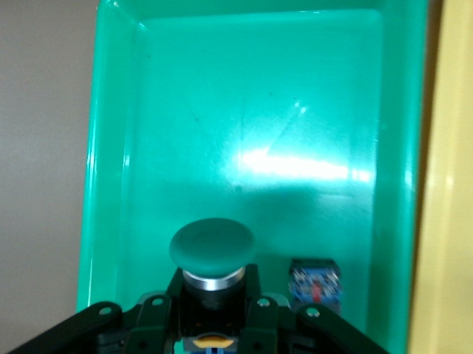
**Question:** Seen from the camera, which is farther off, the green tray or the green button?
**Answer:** the green tray

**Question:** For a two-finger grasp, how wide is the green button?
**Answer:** 39 mm

